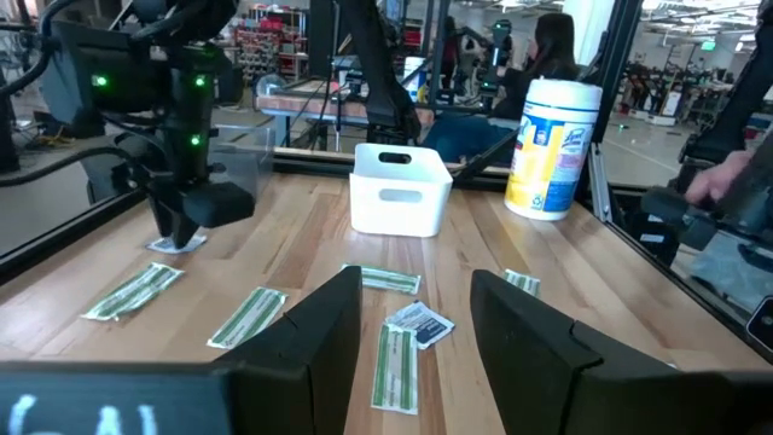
Prompt: how far the strip at x=259, y=308 from gripper fingers
Give it in cm. Round it.
Response: My estimate: 30 cm.

